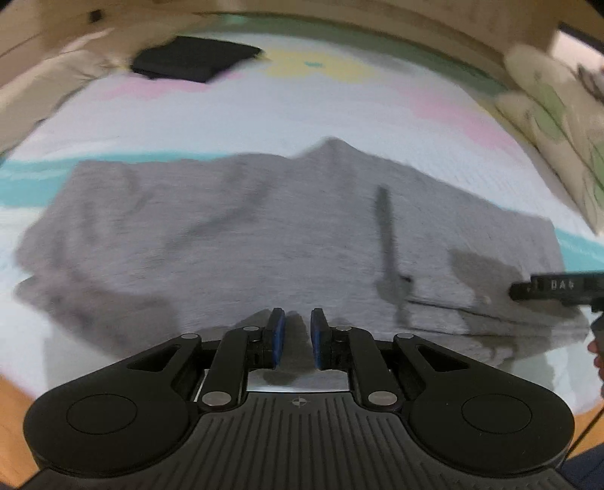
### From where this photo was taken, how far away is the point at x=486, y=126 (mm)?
around 528 millimetres

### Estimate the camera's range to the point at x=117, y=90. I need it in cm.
around 42.0 centimetres

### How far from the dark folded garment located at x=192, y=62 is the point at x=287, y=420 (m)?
around 0.623 metres

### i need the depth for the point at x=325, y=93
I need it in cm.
around 45.3 centimetres

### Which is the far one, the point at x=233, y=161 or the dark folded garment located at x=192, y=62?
the dark folded garment located at x=192, y=62

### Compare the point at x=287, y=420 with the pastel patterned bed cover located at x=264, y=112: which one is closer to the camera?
the point at x=287, y=420

